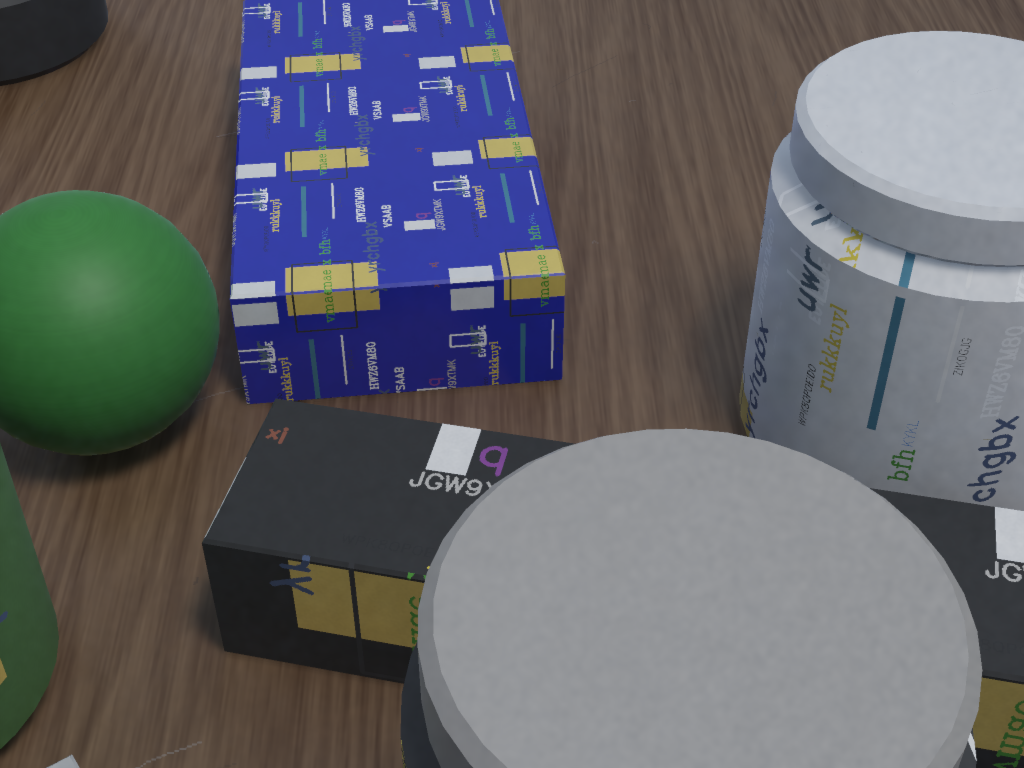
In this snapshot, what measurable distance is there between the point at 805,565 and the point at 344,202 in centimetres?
24.1

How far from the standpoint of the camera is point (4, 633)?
29.2 cm

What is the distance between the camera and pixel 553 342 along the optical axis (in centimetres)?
38.9

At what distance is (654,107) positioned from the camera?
50.9 centimetres

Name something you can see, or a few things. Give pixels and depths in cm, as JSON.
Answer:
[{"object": "box", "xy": [388, 204], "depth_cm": 39.8}]

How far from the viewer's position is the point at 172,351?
0.347 meters

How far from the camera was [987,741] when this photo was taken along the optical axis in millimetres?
291

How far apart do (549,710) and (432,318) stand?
219 mm

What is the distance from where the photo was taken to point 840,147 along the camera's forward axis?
30.9 cm

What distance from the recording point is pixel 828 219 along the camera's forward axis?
0.316m

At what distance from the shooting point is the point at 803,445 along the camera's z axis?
1.146 feet

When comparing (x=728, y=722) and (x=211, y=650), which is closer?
(x=728, y=722)

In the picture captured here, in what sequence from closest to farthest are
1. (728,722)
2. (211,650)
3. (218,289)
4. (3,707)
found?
(728,722) → (3,707) → (211,650) → (218,289)

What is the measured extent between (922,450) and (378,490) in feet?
0.409

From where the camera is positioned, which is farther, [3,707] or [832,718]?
[3,707]

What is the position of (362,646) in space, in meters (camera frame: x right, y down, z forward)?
(-0.033, 0.057, 0.316)

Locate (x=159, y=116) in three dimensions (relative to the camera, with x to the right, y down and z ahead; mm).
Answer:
(-123, -94, 505)

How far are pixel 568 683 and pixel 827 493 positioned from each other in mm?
48
